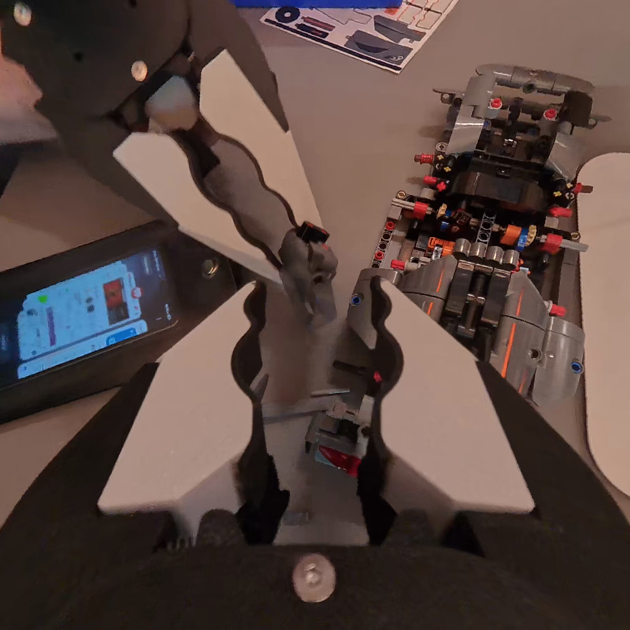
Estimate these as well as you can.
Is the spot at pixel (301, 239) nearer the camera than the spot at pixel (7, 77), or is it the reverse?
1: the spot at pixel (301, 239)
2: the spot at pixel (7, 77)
1
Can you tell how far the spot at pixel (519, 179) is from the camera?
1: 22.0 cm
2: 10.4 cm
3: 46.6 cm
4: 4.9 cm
1
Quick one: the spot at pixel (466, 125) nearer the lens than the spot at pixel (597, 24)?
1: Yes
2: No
1
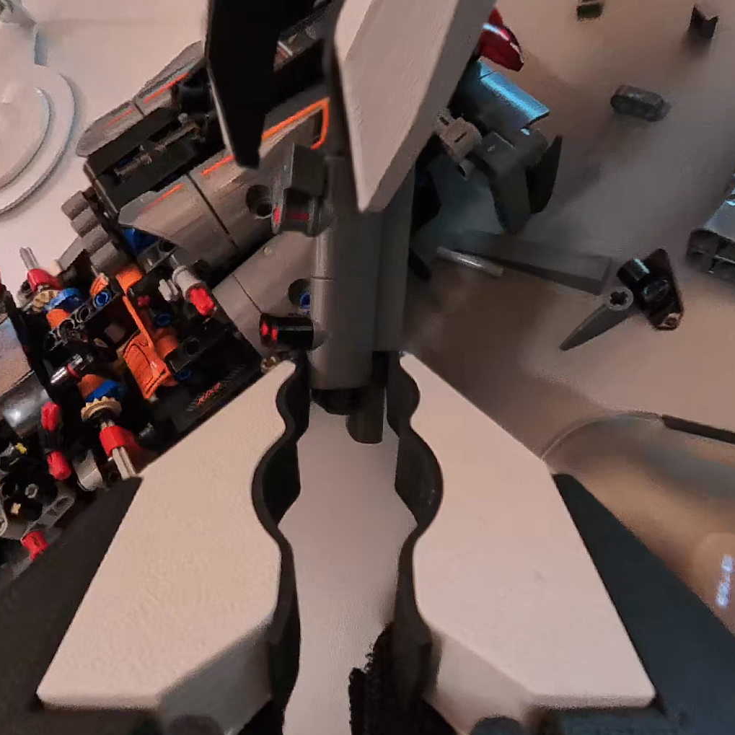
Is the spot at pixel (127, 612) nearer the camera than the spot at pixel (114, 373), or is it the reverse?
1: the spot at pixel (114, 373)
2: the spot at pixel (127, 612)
2
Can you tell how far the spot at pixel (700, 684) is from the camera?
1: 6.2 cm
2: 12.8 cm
1
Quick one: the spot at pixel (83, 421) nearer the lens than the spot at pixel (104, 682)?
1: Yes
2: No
2
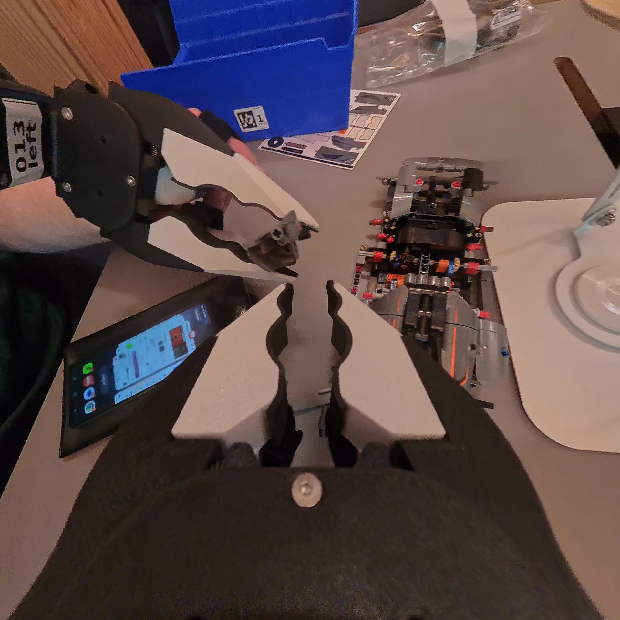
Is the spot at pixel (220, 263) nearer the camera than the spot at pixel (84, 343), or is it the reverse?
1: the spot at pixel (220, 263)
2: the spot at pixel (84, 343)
1
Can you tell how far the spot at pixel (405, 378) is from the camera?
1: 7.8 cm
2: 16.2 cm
1
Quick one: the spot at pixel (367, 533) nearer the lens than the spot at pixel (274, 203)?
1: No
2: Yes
2
